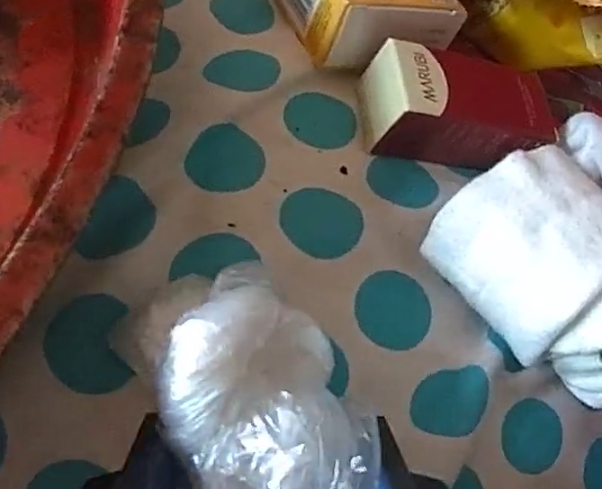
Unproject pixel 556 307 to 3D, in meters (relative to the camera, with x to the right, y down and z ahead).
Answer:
(0.065, 0.015, 0.129)

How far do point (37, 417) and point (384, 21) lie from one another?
0.154 meters

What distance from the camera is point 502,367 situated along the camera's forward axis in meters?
0.157

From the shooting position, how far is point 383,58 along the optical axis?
0.549ft

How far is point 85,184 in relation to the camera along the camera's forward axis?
105mm

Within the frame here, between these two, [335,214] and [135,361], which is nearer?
[135,361]

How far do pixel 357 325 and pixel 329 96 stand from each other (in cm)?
8.0

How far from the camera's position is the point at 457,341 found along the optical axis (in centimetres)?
16.0

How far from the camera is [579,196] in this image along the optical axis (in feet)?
0.471

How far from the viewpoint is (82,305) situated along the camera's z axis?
0.130 m

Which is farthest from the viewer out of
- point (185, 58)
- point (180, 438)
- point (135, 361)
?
point (185, 58)

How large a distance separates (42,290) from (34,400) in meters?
0.039

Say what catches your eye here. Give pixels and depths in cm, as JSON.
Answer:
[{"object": "dotted cloth", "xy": [273, 219], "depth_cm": 15.8}, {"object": "worn red tray", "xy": [92, 163], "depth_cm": 10.7}]

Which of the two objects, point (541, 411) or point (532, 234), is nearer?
point (532, 234)

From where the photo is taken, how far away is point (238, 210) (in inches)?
6.12

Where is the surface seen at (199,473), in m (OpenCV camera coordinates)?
(-0.019, 0.044, 0.099)

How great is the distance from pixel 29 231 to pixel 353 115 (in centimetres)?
12.0

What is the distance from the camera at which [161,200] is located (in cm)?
14.9
